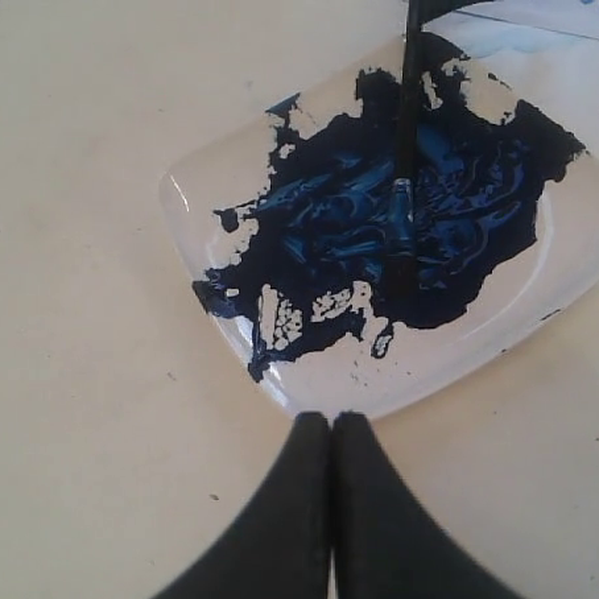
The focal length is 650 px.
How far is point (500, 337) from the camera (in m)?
0.345
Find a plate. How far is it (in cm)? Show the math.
Location: (589, 224)
Opposite edges: (226, 337), (545, 115)
Span in the image = sqrt((545 - 226)^2 + (337 - 115)^2) = 389 px
True span: about 24.0 cm
Depth = focal length * true span / span in the image = 650 * 24.0 / 389 = 40.1 cm
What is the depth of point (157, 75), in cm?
53.4
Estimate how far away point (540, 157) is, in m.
0.401
